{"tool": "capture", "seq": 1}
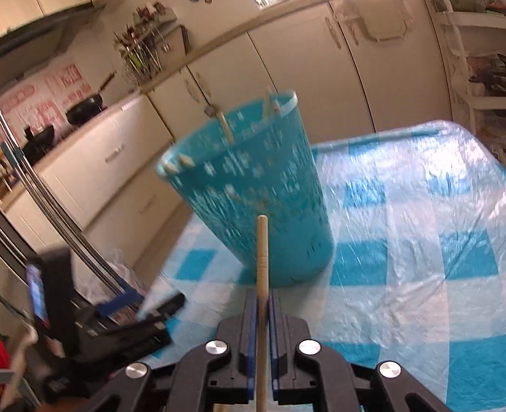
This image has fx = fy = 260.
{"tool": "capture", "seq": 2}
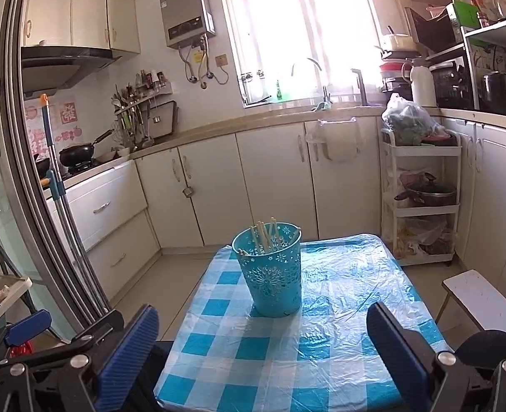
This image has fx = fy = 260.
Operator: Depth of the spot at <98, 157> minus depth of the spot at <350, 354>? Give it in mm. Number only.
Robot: 1412
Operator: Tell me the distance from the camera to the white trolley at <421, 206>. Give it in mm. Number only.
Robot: 978
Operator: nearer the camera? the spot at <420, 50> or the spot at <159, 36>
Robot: spot at <420, 50>
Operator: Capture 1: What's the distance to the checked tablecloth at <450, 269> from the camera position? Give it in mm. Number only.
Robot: 170
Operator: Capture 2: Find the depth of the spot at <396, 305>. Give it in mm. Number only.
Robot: 416
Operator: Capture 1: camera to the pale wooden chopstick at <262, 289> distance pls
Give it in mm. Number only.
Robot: 109
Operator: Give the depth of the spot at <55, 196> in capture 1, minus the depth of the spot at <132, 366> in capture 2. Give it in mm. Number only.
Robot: 776
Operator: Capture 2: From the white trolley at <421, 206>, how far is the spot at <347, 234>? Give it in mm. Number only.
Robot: 502
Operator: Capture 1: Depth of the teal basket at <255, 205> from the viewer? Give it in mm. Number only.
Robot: 185
